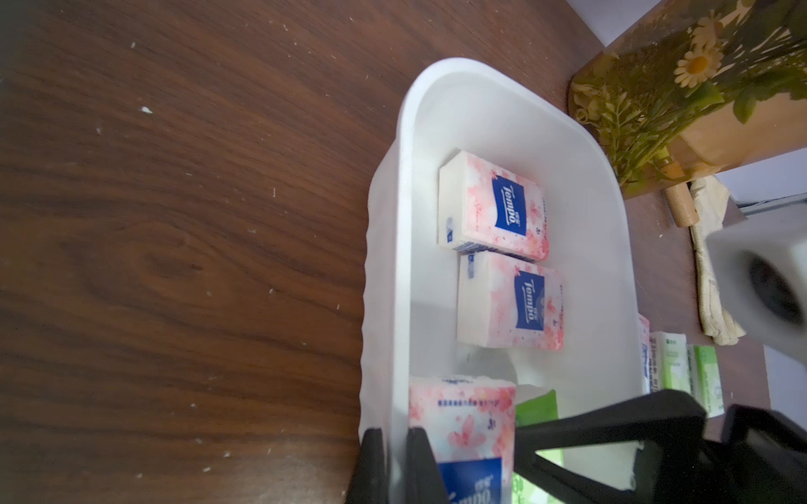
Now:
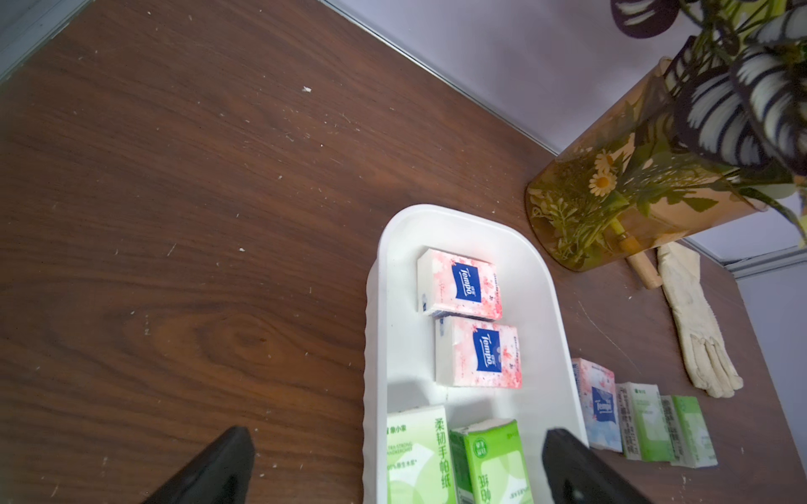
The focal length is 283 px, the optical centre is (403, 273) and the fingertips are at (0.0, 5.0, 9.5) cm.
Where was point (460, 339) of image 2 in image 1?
[499, 284]
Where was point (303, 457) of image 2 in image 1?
[271, 438]
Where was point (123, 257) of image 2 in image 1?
out of view
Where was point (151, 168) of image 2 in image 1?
out of view
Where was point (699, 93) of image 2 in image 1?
out of view
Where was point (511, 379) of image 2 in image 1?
[552, 339]
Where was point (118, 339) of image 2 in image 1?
out of view
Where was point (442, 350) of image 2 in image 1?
[471, 297]
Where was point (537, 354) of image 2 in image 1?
[585, 307]
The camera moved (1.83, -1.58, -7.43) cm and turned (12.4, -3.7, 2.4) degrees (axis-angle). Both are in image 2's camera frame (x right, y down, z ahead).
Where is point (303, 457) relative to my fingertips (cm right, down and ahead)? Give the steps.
Same point in image 1: (271, 438)
Lens distortion: small
Corrected for the turn = (271, 438) rotated by (-12.4, 3.7, -2.4) degrees = (281, 533)
Shift in y = 533 − 457 = 76 px
Pixels from centre = 533 − 273 = 260 px
Depth = (focal length × move down − pixels from centre × move ahead) ÷ shift = (283 × (-1.58) − 260 × (-7.43)) ÷ 76 = (-447.14 − (-1931.8)) ÷ 76 = 1484.66 ÷ 76 = 19.5 cm
Right of the camera ≈ -6.9 cm
Down from the camera ≈ 11.8 cm
From the fingertips = (right, down, depth) − fingertips = (-6.9, 11.8, 19.5) − (0.0, 5.0, 9.5) = (-6.9, 6.8, 10.0) cm
Between the fingers? no
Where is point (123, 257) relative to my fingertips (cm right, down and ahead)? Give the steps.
Same point in image 1: out of view, so can't triangulate
Depth by eye ≈ 18.1 cm
Right of the camera = (x − centre x) × depth ÷ focal length = (123 − 403) × 18.1 ÷ 283 = -17.9 cm
Down from the camera = (y − centre y) × depth ÷ focal length = (257 − 273) × 18.1 ÷ 283 = -1.0 cm
From the fingertips = (right, down, depth) − fingertips = (-17.9, -1.0, 18.1) − (0.0, 5.0, 9.5) = (-17.9, -6.0, 8.6) cm
Between the fingers? no
